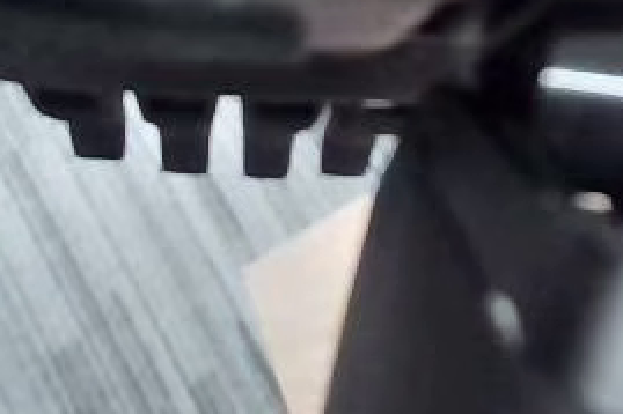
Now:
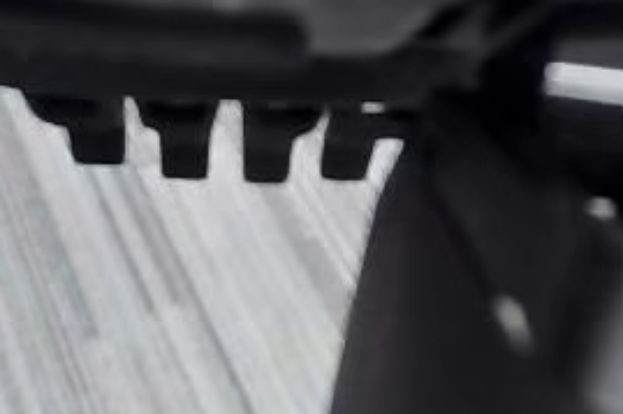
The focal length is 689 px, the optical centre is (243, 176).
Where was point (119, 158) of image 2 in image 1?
on the gripper
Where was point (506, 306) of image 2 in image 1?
on the gripper
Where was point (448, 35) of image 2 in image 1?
on the gripper
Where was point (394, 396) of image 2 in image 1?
on the gripper
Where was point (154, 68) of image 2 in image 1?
on the gripper
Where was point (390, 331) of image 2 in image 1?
on the gripper
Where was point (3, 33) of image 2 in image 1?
on the gripper
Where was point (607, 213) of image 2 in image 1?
on the gripper
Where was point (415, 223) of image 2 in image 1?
on the gripper
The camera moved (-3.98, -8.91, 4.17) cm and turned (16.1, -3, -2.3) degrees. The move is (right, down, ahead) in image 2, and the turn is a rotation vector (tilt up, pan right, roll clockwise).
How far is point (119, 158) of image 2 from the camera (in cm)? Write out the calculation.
In image 1: it moves with the camera, so can't triangulate
Depth by eye ≈ 12.0 cm
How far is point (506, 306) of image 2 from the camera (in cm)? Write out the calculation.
In image 1: it moves with the camera, so can't triangulate
Depth by eye ≈ 5.4 cm
